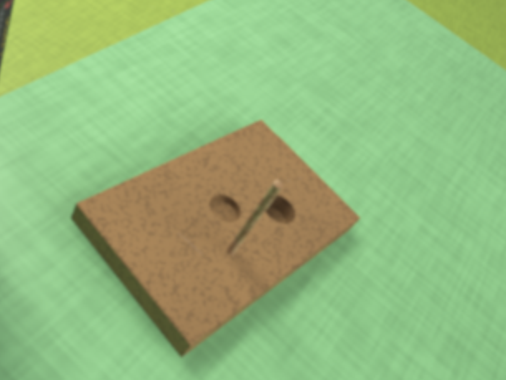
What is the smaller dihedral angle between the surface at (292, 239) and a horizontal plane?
about 0°
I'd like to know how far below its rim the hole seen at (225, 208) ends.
about 0.5 centimeters
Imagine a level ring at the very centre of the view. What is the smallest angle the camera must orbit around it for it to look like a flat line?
about 42°
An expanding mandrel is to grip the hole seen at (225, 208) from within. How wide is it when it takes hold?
about 1.6 centimeters
